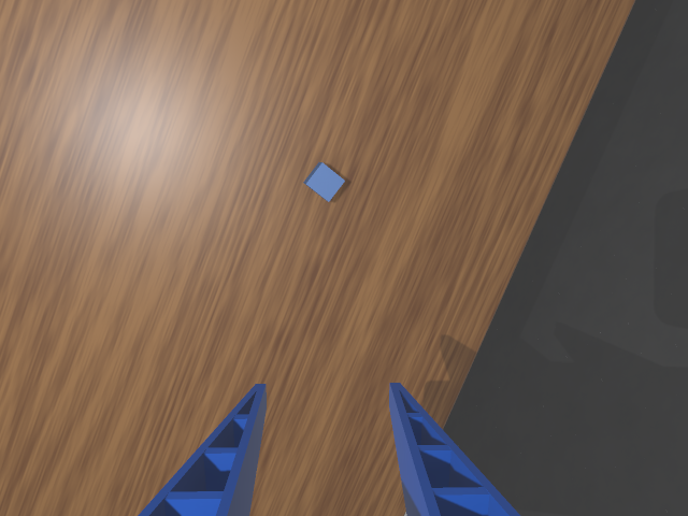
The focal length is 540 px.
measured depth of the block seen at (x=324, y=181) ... 377 mm
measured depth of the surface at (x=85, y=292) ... 381 mm
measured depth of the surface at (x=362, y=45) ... 383 mm
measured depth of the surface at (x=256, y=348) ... 411 mm
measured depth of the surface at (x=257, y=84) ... 375 mm
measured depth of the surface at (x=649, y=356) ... 700 mm
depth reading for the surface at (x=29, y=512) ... 404 mm
